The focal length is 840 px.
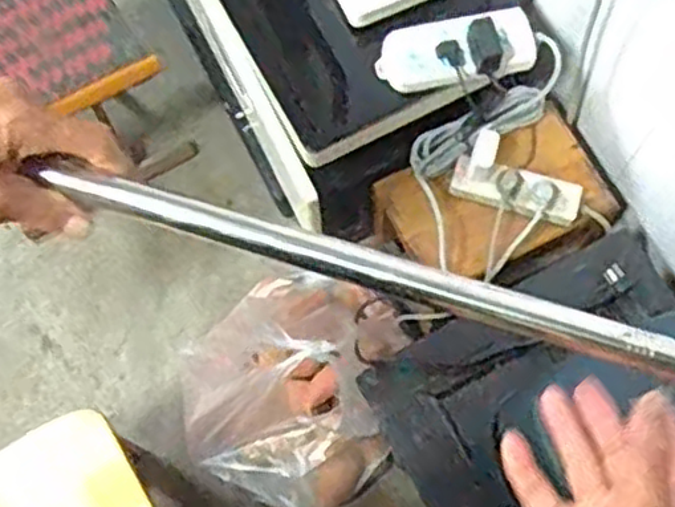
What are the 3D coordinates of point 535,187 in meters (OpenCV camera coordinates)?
(0.267, -0.087, 1.117)

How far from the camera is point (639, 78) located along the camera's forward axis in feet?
3.482

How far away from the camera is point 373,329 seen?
1.302 metres

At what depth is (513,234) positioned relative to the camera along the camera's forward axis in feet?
3.649

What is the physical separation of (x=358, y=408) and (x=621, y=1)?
635mm

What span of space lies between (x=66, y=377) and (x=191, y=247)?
300 millimetres

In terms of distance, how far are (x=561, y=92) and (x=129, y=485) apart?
804mm

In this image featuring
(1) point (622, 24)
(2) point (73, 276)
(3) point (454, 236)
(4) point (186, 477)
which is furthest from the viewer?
(2) point (73, 276)

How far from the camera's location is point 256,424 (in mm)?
1104

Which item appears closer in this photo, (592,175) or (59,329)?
(592,175)

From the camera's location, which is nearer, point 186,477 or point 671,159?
point 671,159

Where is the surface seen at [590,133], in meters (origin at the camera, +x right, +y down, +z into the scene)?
(0.368, -0.173, 1.202)

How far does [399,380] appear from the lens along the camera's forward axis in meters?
1.063

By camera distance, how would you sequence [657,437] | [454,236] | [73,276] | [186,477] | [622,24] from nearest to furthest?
[657,437] → [622,24] → [454,236] → [186,477] → [73,276]

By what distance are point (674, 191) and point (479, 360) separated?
365 mm

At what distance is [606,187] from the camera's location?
117.2 cm

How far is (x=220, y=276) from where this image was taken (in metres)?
1.456

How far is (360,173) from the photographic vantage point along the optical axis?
3.763ft

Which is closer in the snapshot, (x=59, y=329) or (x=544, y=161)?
(x=544, y=161)

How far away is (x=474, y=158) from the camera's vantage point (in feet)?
3.677

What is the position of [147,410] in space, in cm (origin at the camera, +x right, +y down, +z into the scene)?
(-31.2, 26.2, 139.3)

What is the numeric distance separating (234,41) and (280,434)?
0.646m

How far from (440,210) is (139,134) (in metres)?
0.652
